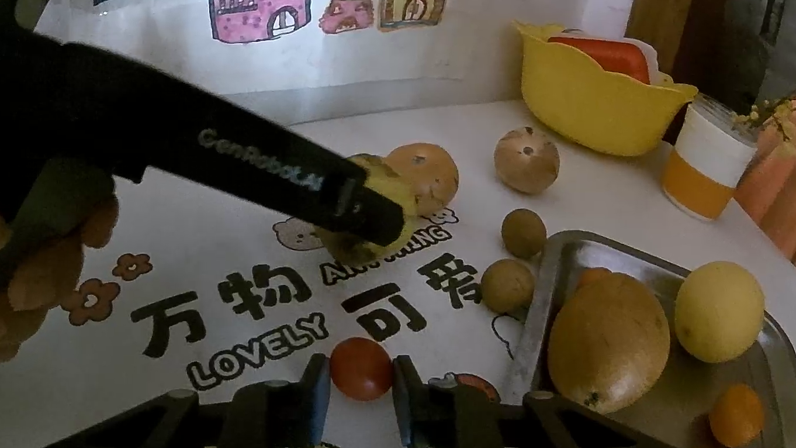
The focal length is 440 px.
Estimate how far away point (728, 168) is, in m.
0.29
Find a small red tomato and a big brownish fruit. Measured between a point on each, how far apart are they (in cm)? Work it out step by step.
Small red tomato: at (361, 367), depth ~ 13.6 cm
Big brownish fruit: at (610, 341), depth ~ 14.7 cm
Offset across the image ~ 9.7 cm
Depth offset = 14.7 - 13.6 = 1.1 cm
Total distance = sqrt(offset across the image**2 + depth offset**2) = sqrt(9.7**2 + 1.1**2) = 9.8 cm
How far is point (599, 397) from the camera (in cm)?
14.3
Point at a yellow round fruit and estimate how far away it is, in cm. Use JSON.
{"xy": [717, 312], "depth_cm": 16.7}
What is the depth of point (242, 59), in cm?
28.0
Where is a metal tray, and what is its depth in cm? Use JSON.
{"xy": [549, 279], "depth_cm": 21.7}
